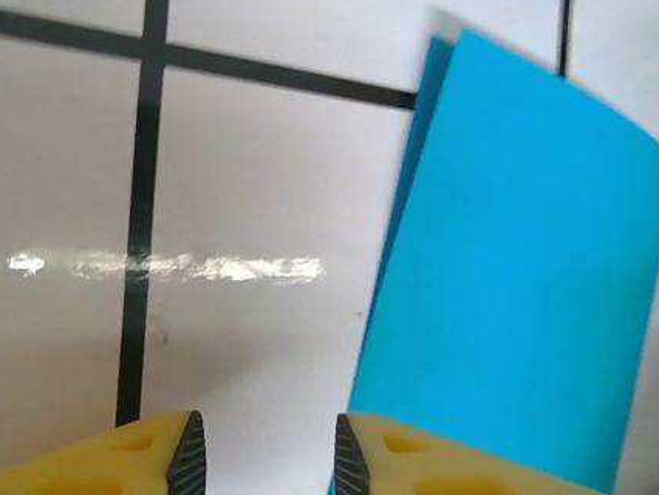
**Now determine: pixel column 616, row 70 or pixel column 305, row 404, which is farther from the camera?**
pixel column 616, row 70

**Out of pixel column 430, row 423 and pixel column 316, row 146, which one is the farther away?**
pixel column 430, row 423

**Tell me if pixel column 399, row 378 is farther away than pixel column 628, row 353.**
no

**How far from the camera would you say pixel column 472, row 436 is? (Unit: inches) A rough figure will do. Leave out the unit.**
6

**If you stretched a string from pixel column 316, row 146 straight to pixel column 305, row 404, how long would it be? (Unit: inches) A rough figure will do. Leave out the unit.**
2

